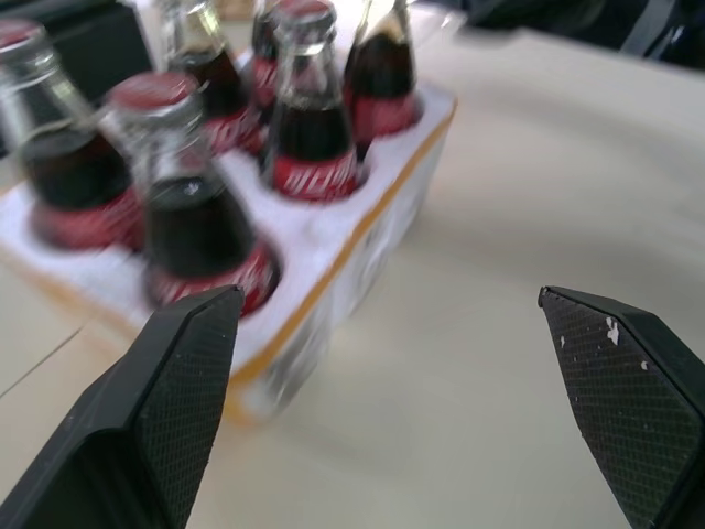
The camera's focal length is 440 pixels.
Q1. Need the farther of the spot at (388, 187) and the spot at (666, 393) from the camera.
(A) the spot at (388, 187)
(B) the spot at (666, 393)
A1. A

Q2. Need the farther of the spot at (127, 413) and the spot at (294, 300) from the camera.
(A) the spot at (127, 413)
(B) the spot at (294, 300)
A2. B

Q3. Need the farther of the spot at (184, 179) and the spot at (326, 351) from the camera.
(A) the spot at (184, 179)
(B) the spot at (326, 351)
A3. B

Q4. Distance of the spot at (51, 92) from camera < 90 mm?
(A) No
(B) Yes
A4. A

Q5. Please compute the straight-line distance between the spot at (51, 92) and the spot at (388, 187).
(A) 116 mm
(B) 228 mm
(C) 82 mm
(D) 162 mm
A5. D

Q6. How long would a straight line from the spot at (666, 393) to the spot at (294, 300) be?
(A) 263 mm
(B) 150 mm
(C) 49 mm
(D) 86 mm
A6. B

